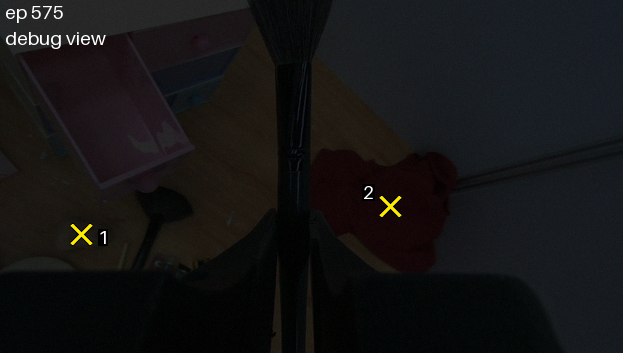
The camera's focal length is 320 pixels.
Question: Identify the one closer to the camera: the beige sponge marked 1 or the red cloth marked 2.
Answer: the beige sponge

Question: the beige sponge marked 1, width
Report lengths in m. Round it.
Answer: 0.03 m

